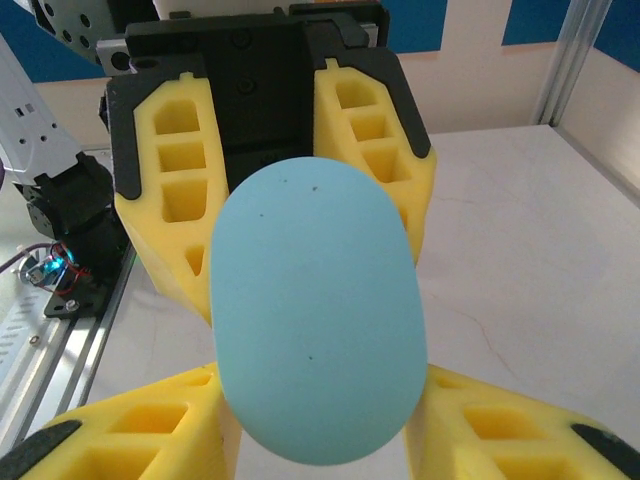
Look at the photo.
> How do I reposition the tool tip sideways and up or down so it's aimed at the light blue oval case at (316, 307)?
0.2 centimetres left, 3.0 centimetres up
